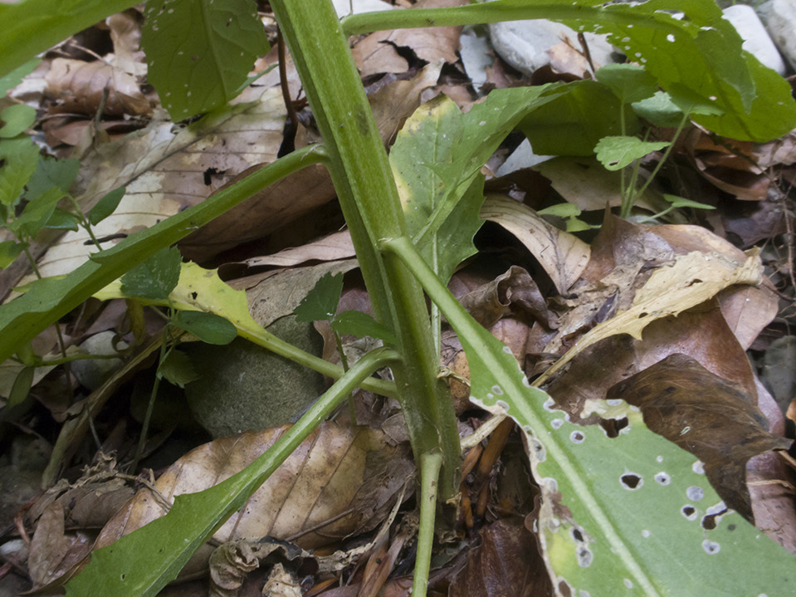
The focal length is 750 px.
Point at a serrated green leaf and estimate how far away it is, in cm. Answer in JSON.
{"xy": [202, 22], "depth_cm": 27.3}
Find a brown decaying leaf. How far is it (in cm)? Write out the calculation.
Position in the image: (294, 490)
Opposite edges: (103, 530), (412, 471)
Apparent size = sqrt((412 - 103)**2 + (530 - 471)**2) = 315 px
True size ~ 9.1 cm
Depth = focal length * true size / apparent size = 750 * 9.1 / 315 = 21.7 cm
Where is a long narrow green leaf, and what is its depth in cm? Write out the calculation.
Position in the image: (649, 42)
Opposite edges: (346, 17), (788, 87)
Apparent size = sqrt((788 - 346)**2 + (87 - 17)**2) = 448 px
True size ~ 12.6 cm
Depth = focal length * true size / apparent size = 750 * 12.6 / 448 = 21.1 cm
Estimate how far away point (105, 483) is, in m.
0.226
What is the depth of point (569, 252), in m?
0.258
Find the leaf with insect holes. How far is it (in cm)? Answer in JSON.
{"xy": [639, 522], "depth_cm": 15.4}
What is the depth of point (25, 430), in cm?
25.3
